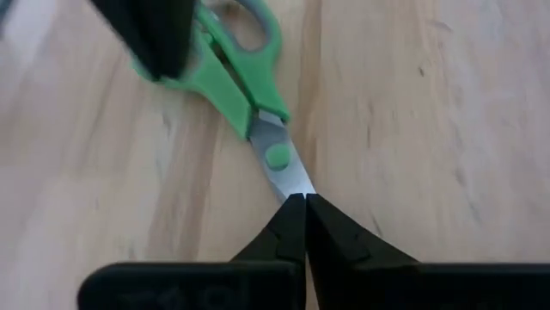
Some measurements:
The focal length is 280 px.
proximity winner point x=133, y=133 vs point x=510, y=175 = point x=510, y=175
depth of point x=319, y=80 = 5.6 in
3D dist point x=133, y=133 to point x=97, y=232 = 2.0 in
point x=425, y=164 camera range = 4.8 in
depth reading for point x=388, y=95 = 5.3 in
